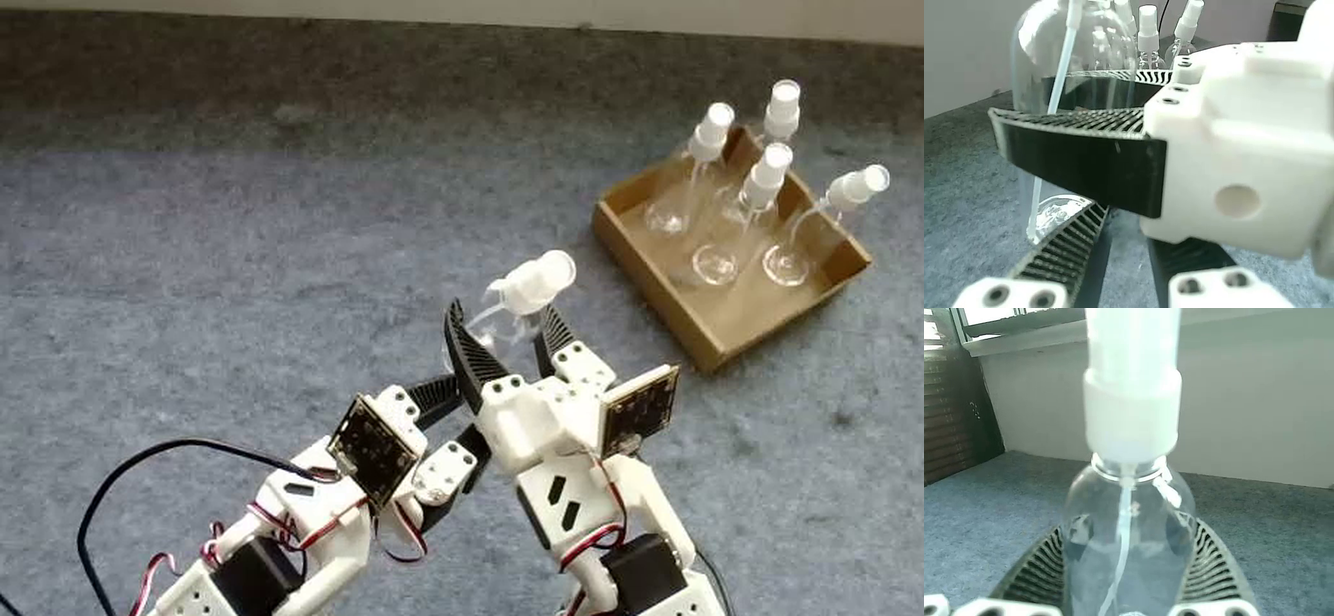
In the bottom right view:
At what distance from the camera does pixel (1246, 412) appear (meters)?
Depth: 0.426 m.
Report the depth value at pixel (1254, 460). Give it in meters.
I'd say 0.447 m.
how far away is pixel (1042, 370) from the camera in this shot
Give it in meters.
I'd say 0.596 m.
